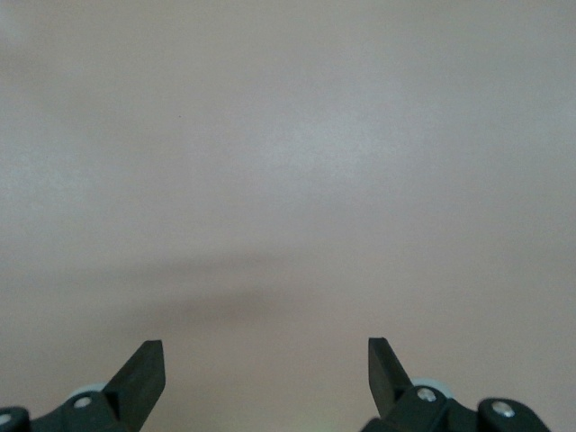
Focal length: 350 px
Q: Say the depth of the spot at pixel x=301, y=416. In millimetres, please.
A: Depth: 672 mm.
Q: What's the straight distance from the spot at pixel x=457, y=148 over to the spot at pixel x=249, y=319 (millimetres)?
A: The distance is about 498 mm.
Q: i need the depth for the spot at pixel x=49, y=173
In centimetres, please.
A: It's about 61.9 cm away.
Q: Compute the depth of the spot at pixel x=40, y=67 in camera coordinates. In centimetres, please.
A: That's 60.4 cm.
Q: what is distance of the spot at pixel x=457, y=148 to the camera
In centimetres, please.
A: 63.6 cm from the camera.
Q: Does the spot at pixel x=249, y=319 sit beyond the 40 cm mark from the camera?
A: Yes
